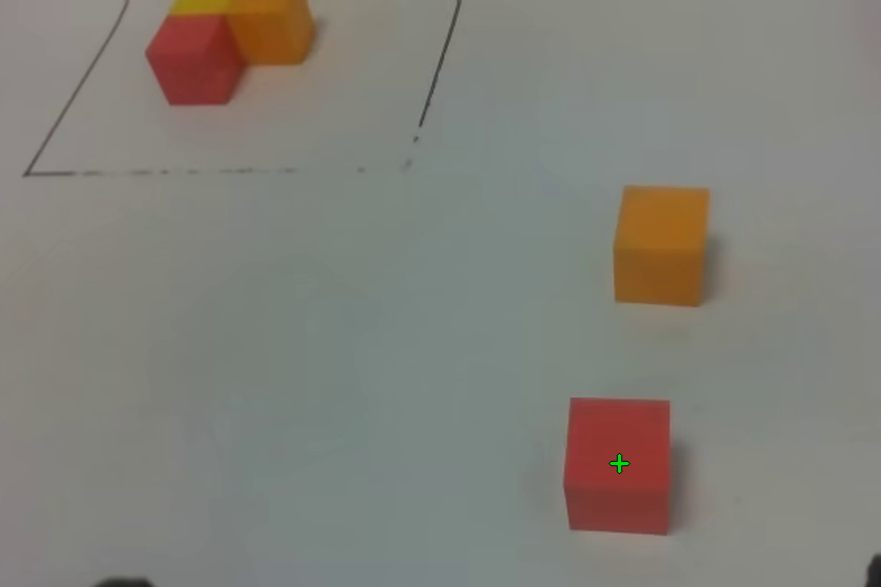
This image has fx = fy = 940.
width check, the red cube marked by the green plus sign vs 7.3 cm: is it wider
No

